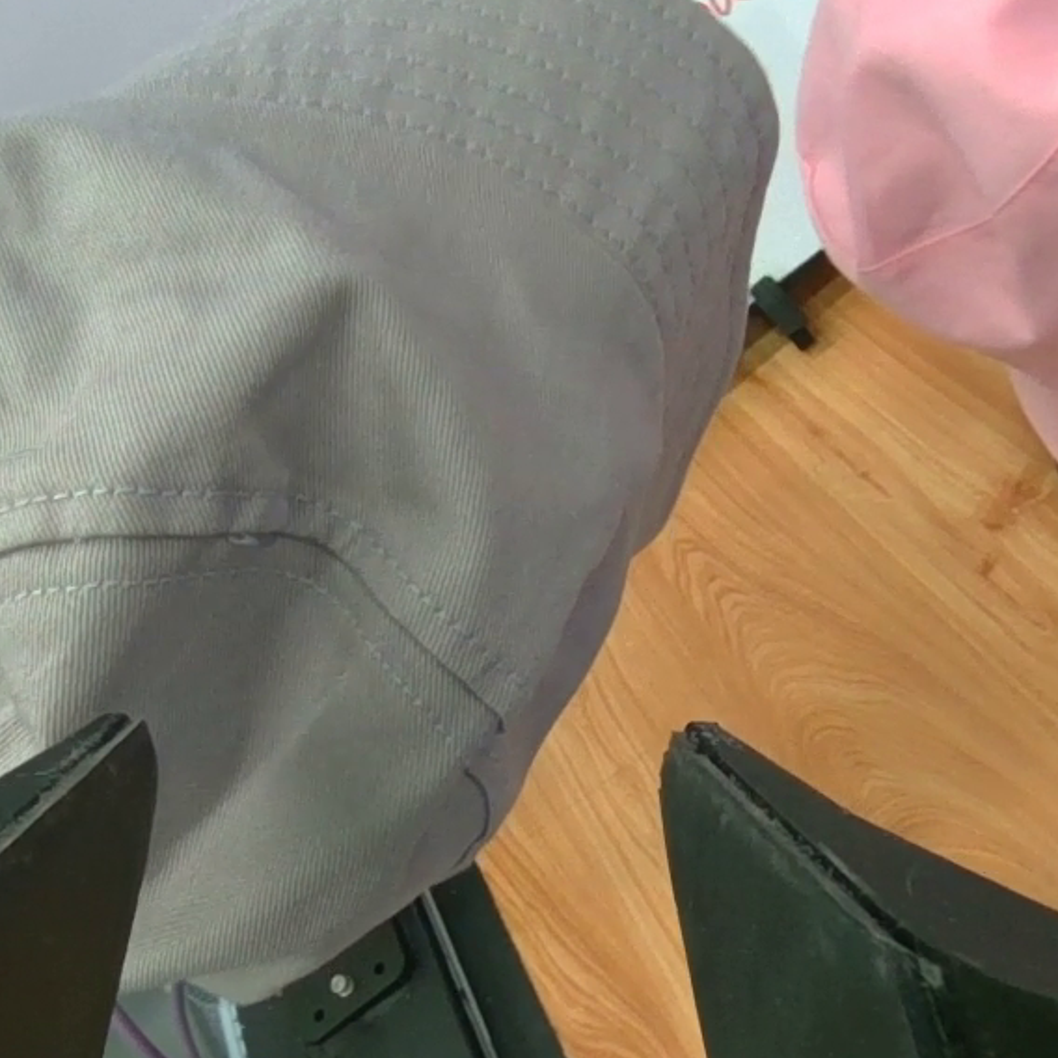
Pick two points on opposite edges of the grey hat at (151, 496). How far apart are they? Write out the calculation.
Actual size ≈ 14.1 cm
Edges: (69, 108), (257, 994)
Size in the image = √((257 - 69)² + (994 - 108)²) = 906 px
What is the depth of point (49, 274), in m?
0.17
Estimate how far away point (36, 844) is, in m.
0.11
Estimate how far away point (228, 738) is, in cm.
17.9
